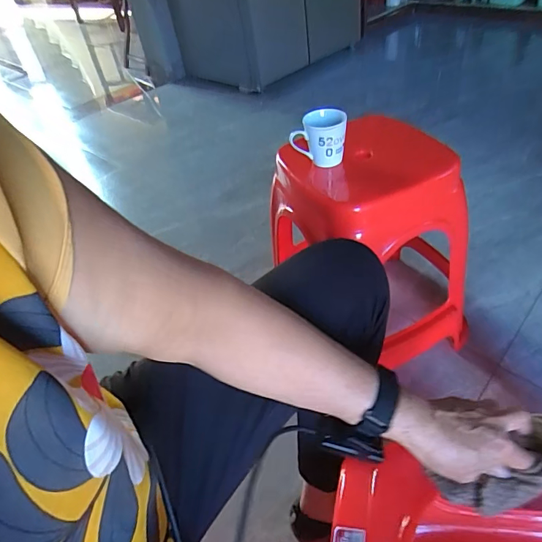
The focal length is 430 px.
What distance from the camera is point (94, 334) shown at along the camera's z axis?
0.893 ft

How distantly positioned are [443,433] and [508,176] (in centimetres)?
122.1

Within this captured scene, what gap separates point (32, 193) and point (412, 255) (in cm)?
105.6

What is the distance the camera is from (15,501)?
19.2 cm

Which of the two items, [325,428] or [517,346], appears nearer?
[325,428]

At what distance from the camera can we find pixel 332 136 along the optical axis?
692mm

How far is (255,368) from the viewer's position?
15.40 inches

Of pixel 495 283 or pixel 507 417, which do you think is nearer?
pixel 507 417

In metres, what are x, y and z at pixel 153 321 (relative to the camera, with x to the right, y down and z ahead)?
(-0.083, 0.035, 0.314)

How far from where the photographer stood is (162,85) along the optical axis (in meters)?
2.45

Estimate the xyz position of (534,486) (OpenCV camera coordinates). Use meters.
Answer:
(0.274, 0.222, 0.443)

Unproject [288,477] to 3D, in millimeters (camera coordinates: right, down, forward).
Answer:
(35, 378, 820)

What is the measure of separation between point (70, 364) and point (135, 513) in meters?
0.09

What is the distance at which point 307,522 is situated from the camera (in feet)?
2.33

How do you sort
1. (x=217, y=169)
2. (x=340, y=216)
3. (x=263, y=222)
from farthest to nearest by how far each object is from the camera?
(x=217, y=169) > (x=263, y=222) > (x=340, y=216)

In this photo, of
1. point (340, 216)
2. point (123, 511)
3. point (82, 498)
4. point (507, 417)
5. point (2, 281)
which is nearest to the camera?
point (2, 281)

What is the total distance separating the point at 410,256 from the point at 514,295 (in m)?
0.27

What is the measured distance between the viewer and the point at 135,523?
26.1 cm

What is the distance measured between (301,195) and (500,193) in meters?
0.88

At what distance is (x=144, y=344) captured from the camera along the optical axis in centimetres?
32.9

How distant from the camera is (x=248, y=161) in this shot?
1.74 m

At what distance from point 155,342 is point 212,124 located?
185.1 centimetres
